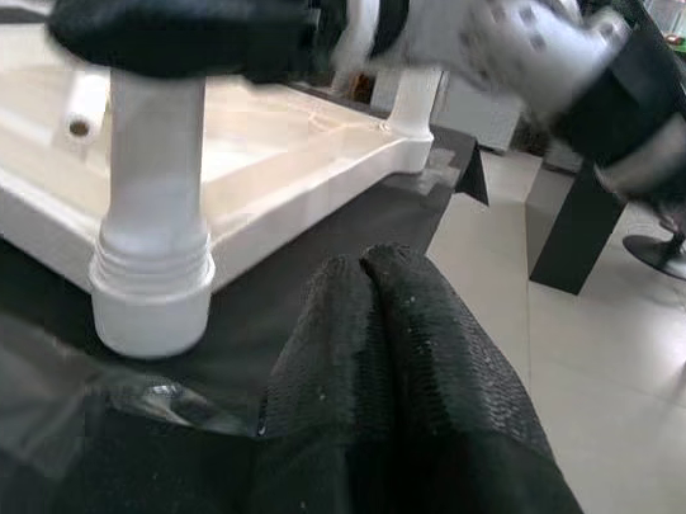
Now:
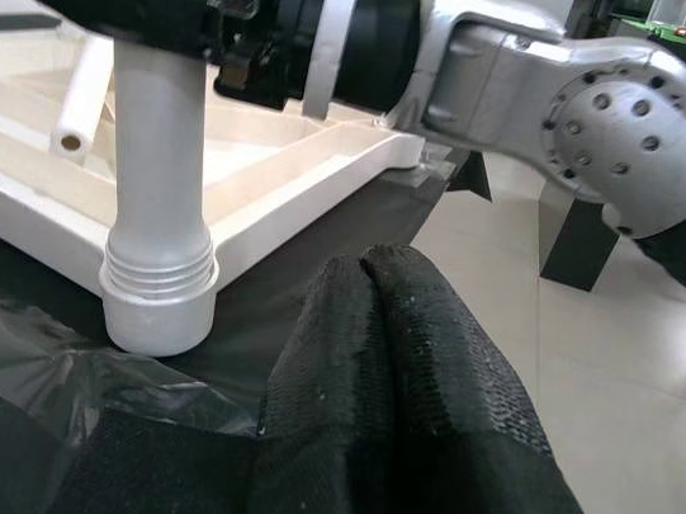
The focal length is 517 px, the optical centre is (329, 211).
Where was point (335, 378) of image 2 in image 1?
on the gripper
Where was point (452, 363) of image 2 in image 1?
on the gripper
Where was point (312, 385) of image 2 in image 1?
on the gripper
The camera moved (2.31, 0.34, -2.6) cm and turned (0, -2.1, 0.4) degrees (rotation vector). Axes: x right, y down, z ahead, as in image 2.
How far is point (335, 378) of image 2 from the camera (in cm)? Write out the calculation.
Match in image 1: it moves with the camera, so can't triangulate
Estimated depth ≈ 6.2 cm
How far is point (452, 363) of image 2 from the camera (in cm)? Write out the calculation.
Match in image 1: it moves with the camera, so can't triangulate
Estimated depth ≈ 6.2 cm
